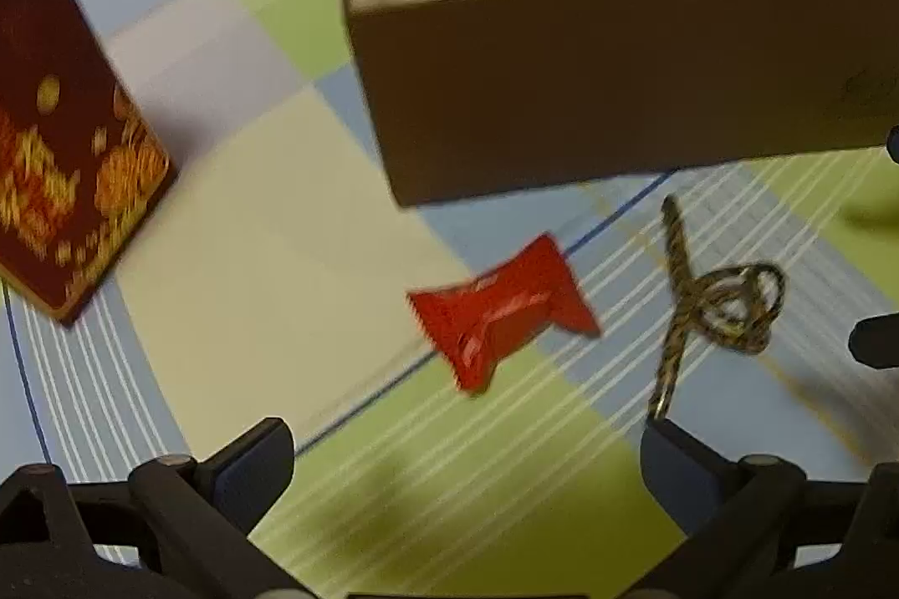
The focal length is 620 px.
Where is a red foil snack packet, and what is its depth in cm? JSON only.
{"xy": [481, 321], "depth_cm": 23.8}
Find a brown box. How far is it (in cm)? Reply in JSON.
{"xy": [866, 16], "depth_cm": 20.7}
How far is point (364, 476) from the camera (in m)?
0.233
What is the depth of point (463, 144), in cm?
25.5
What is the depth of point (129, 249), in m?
0.289
